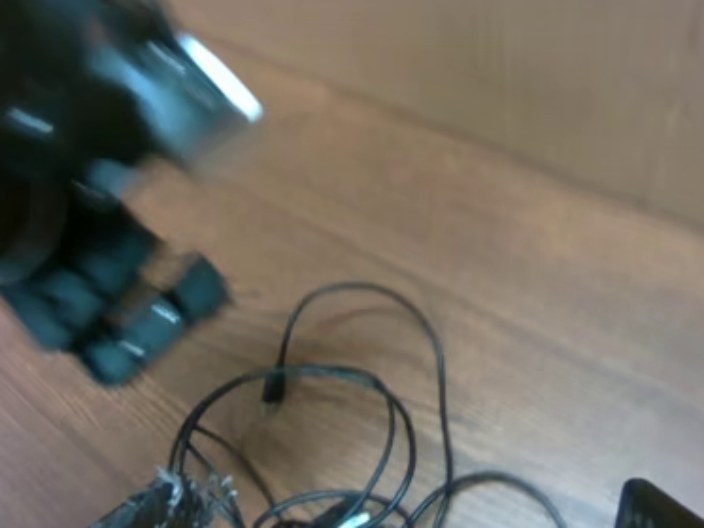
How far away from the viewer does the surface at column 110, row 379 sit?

about 27 centimetres

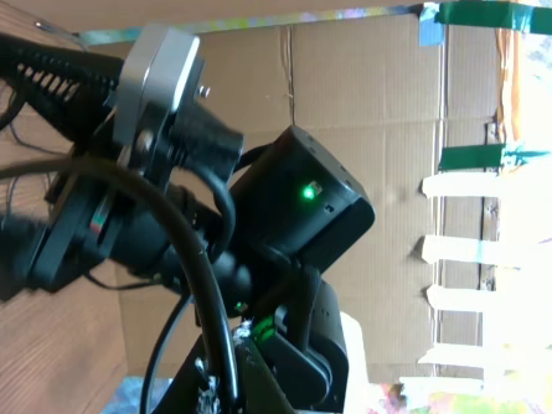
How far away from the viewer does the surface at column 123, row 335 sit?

about 96 centimetres

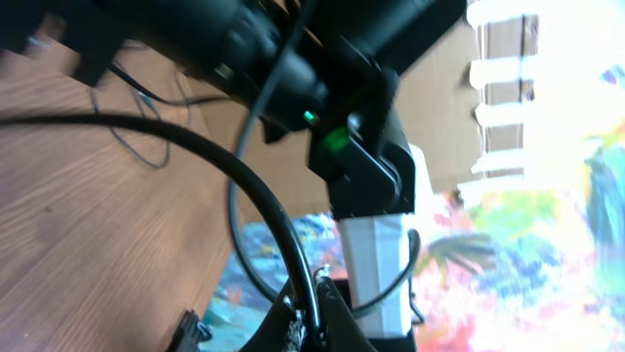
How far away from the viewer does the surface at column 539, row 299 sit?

about 113 centimetres

